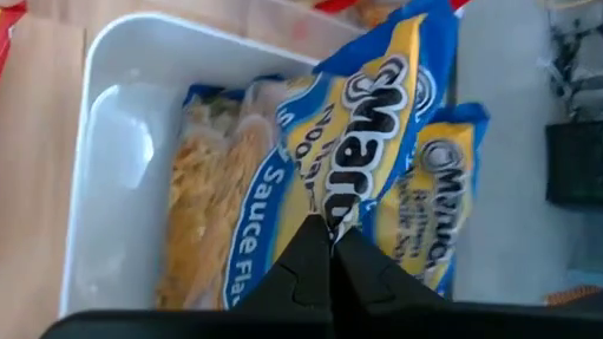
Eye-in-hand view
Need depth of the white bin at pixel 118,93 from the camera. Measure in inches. 7.9in.
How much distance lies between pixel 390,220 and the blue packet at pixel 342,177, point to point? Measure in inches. 4.7in.
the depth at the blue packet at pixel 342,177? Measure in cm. 10.2cm.
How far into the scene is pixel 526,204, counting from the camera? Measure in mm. 2084mm.
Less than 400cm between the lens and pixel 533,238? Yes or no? Yes.
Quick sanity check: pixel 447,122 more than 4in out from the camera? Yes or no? Yes.
